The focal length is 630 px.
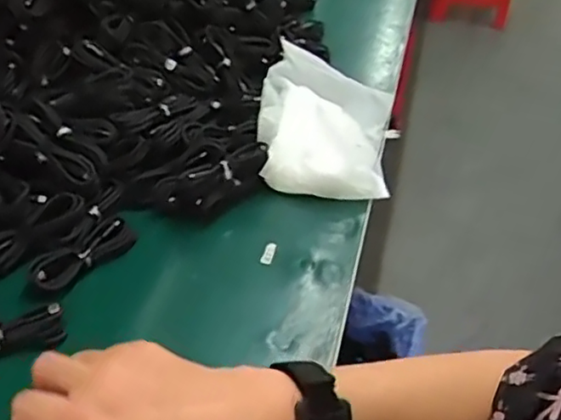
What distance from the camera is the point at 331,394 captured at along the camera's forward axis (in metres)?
0.35

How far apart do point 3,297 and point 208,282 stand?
175 mm

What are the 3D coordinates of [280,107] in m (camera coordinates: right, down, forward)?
(0.000, -0.122, 0.749)

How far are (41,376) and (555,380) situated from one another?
0.979 ft

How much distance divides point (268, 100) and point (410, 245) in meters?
1.57

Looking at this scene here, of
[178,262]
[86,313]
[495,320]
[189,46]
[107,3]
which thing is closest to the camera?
[86,313]

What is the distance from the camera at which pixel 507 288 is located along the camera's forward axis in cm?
201.6

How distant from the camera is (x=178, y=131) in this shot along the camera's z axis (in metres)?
0.67

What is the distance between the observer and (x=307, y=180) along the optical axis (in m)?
0.67

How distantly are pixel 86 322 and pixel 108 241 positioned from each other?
9.2cm

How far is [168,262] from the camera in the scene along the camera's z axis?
1.935 ft

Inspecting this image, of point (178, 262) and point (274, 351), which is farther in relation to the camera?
point (178, 262)

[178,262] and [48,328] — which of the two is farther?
[178,262]

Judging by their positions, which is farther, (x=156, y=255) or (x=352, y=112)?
(x=352, y=112)

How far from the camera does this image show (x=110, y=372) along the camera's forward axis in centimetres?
35.3

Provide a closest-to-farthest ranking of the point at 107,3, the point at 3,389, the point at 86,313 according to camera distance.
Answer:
1. the point at 3,389
2. the point at 86,313
3. the point at 107,3

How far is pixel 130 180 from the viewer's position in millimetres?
639

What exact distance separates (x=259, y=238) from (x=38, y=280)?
20.9 centimetres

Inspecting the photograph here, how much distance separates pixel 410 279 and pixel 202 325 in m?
1.73

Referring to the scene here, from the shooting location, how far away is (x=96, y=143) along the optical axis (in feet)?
2.09

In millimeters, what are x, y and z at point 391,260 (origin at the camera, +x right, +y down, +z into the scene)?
(389, 179, 2217)

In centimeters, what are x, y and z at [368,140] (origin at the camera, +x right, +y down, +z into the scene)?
(10.8, -8.6, 77.8)

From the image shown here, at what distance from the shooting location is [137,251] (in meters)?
0.59
